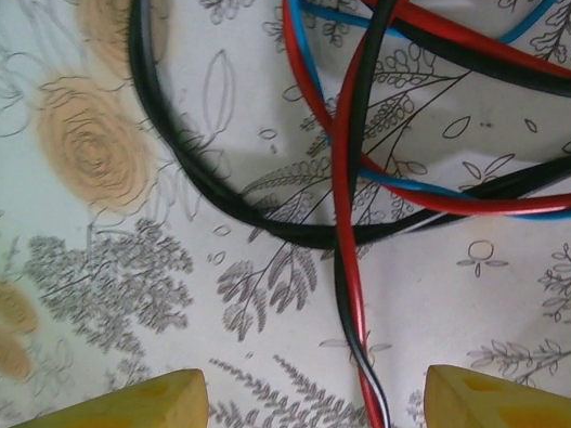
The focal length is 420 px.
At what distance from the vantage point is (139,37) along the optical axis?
10.6cm

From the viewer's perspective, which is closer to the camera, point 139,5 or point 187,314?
point 139,5

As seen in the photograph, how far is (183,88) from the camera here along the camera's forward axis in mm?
110

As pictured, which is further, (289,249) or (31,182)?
(31,182)

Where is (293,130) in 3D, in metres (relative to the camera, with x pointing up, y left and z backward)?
(0.020, -0.002, -0.104)

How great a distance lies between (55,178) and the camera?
5.66 inches

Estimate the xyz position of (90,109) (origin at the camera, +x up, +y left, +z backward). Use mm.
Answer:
(30, 56, -125)

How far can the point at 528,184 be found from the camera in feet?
0.281

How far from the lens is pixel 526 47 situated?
0.078 meters

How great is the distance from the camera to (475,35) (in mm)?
80

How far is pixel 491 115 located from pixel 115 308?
5.68 inches

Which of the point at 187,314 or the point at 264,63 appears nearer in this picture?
the point at 264,63

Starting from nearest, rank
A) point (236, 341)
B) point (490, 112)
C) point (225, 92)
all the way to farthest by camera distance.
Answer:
1. point (490, 112)
2. point (225, 92)
3. point (236, 341)

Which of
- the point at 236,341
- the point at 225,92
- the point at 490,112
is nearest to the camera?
the point at 490,112

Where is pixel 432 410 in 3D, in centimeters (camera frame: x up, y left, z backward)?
(-4.2, -3.2, -8.7)

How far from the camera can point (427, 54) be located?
8.6 centimetres

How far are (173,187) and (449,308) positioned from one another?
0.277ft

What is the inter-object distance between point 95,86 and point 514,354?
135 millimetres

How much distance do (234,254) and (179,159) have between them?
3.2cm

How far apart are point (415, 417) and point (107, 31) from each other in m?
0.143

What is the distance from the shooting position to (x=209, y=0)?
0.098 metres

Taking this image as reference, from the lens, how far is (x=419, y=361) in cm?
12.0

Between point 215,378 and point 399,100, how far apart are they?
123 mm
